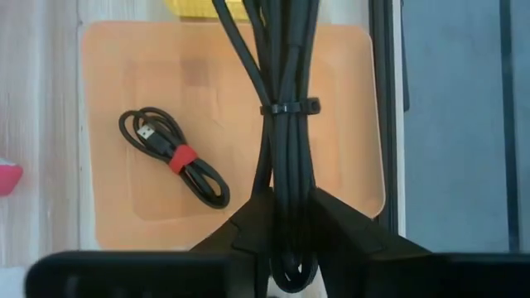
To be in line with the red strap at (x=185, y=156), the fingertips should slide 8.9 cm to the left.
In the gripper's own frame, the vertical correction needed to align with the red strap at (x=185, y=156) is 4.0 cm down.
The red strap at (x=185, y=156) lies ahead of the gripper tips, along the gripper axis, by 14.5 cm.
